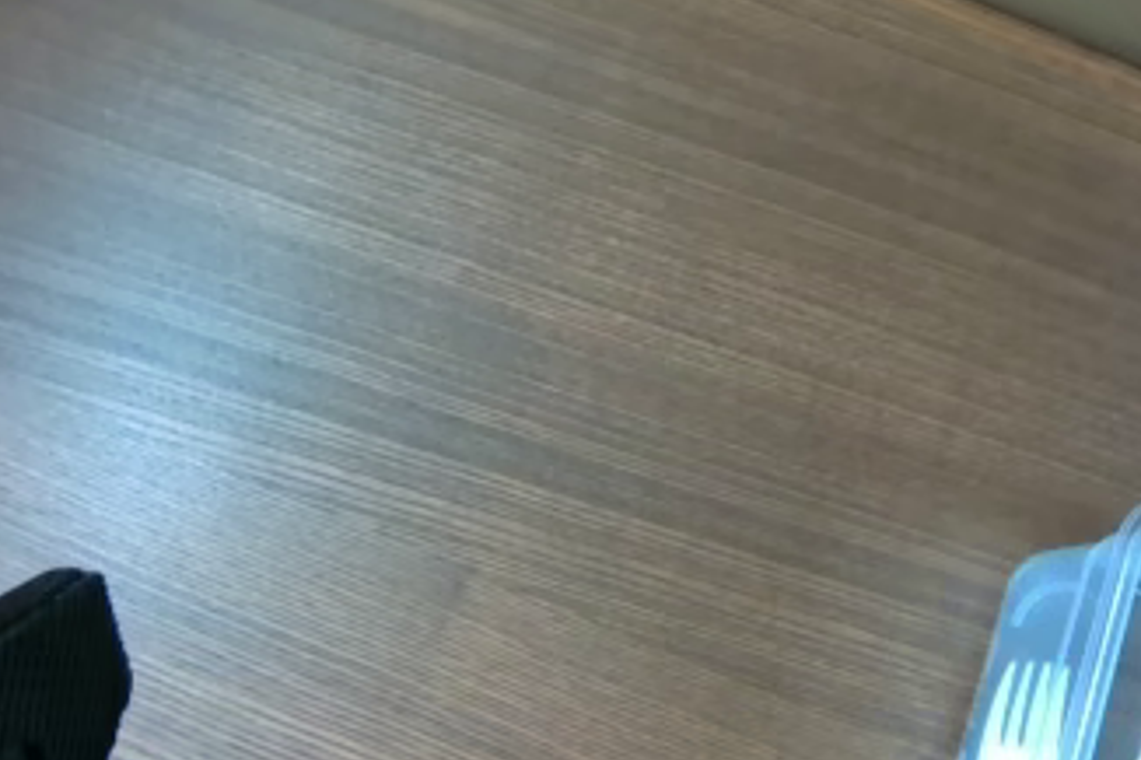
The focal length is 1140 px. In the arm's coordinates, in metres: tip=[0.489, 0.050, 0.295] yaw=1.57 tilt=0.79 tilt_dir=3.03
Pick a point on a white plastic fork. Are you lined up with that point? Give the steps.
White plastic fork: at (1020, 751)
Where the gripper would land if lowered straight down: (562, 612)
Offset right in the image ≈ 0.158 m
Offset up in the image ≈ -0.044 m
Image right, in the arm's axes = (cos(yaw), sin(yaw)) = (cos(1.57), sin(1.57)) = (0.001, 1.000)
Image up, in the arm's axes = (-sin(yaw), cos(yaw)) = (-1.000, 0.001)
Move = offset right · image right + offset up · image up = 0.158 · (0.001, 1.000) + (-0.044) · (-1.000, 0.001) = (0.044, 0.158) m
Goal = tip + move = (0.489, 0.050) + (0.044, 0.158) = (0.533, 0.208) m
Distance to move = √(0.044² + 0.158²) = 0.164 m
Lined up (within 0.02 m)? 0.164 ≥ 0.02, so no
